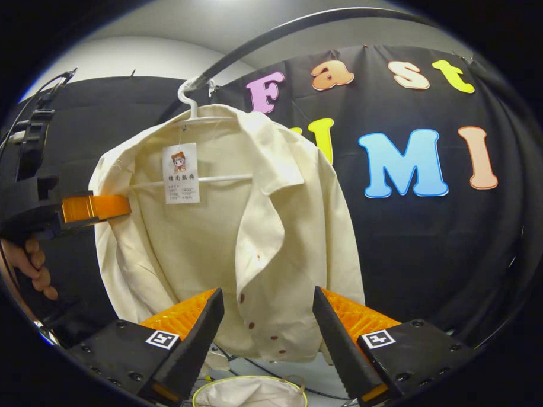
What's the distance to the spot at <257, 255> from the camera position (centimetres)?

18.8 centimetres

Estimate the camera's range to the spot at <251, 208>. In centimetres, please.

20.8 centimetres

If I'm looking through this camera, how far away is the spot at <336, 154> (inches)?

26.8 inches

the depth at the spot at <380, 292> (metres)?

0.604 metres

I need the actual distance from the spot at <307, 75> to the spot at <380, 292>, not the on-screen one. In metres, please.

1.153 metres

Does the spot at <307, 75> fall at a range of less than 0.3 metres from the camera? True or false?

false

